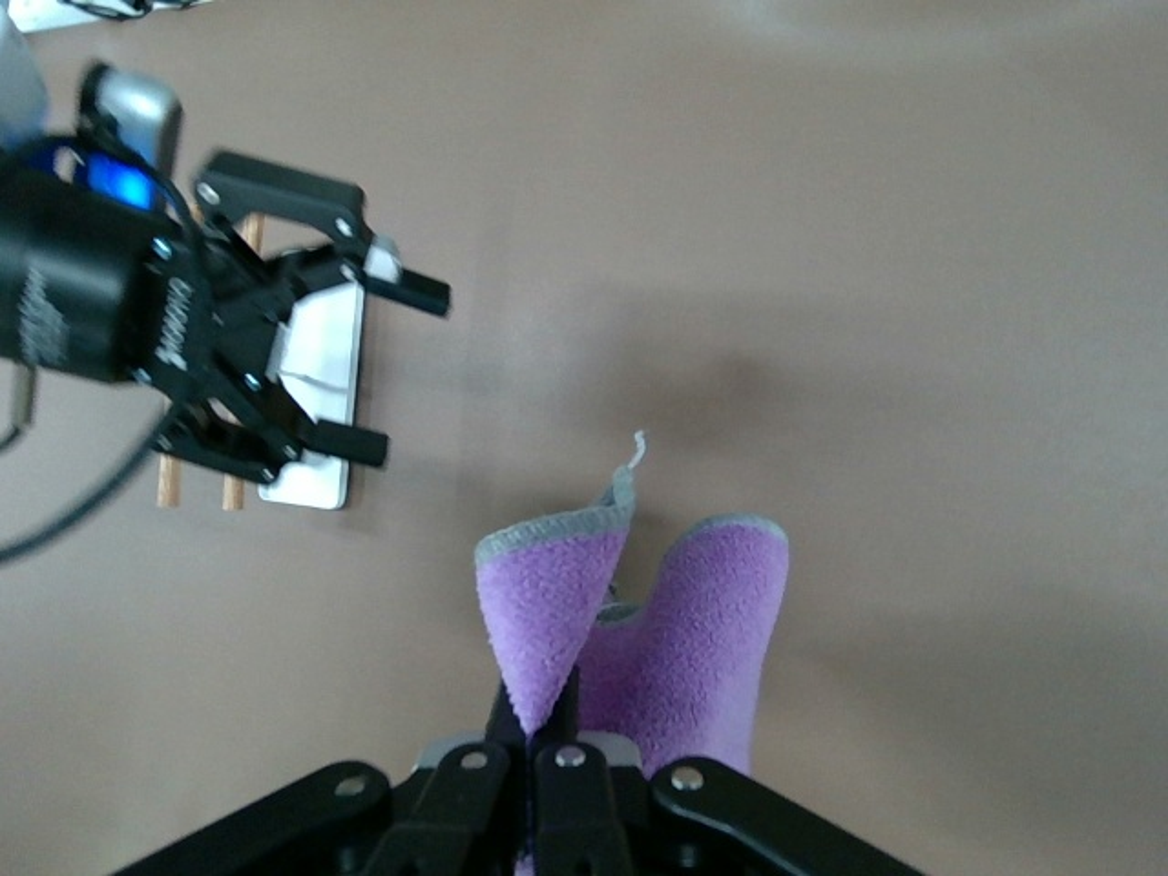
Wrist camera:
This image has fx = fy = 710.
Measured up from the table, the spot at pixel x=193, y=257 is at 0.283m.
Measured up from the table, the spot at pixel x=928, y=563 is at 0.000m.
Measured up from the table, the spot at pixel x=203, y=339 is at 0.269m.
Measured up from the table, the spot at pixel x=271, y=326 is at 0.247m.
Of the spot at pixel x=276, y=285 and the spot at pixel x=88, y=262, the spot at pixel x=276, y=285 is lower.
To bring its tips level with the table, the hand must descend 0.326m.
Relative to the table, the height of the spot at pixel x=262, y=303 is 0.255m.
